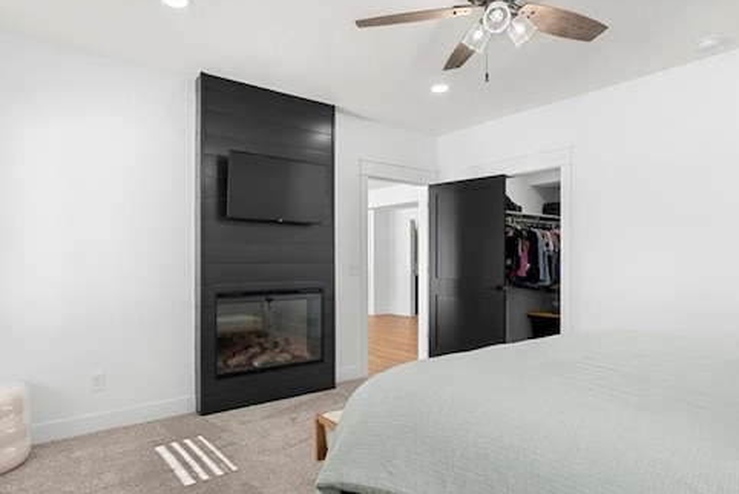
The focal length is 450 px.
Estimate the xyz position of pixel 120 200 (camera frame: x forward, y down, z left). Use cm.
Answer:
(307, -33, 175)

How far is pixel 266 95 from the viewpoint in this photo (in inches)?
145

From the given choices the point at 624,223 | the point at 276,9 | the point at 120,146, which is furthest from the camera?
the point at 624,223

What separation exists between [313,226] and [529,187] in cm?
342

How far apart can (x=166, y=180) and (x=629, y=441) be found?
126 inches

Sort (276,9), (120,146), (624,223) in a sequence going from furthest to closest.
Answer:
1. (624,223)
2. (120,146)
3. (276,9)

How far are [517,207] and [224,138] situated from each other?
3.57 m

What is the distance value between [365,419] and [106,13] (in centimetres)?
258

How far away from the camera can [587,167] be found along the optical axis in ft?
12.6

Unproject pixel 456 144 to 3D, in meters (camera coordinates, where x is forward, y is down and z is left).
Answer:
(4.99, -1.11, -0.93)

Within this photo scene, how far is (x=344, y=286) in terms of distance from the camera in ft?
14.1

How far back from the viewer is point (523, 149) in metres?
4.33

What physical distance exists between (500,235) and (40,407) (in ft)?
12.4

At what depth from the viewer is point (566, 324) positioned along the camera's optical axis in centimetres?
392

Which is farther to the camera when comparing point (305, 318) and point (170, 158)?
point (305, 318)

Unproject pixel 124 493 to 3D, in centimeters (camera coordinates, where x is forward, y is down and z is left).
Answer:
(218, 123, 122)

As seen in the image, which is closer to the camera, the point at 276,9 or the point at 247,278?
the point at 276,9

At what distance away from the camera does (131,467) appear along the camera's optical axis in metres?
2.46

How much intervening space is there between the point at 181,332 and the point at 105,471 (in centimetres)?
111

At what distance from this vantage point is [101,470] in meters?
2.41

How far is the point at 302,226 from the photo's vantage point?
3.94 meters

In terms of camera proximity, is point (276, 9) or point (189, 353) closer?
point (276, 9)

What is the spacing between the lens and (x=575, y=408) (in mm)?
1261
